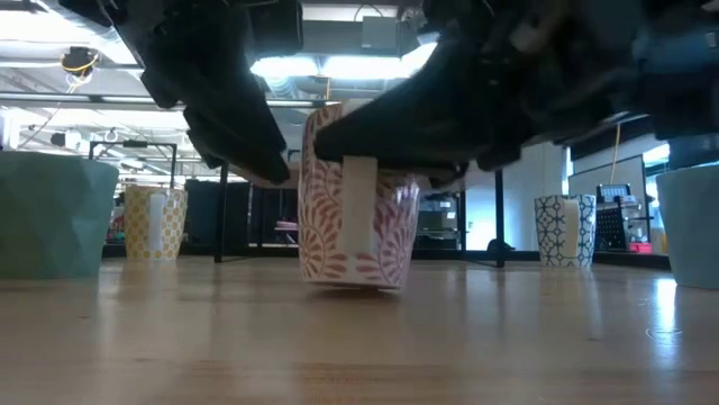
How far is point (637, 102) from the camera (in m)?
0.183
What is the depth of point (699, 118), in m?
0.199
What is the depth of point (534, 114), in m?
0.169
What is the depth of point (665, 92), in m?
0.183
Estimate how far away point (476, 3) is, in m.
0.187
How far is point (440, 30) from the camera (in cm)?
22.4
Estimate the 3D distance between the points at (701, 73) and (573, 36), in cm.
13.5
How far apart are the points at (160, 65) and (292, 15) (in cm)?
10.3
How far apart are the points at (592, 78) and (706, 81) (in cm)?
14.2
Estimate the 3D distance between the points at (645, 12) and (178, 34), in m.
0.189
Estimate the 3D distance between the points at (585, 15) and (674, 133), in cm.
16.9
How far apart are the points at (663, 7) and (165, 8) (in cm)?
25.6
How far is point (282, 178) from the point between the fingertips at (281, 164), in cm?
1.4
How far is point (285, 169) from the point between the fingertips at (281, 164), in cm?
1.5
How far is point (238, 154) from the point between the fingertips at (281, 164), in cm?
3.7
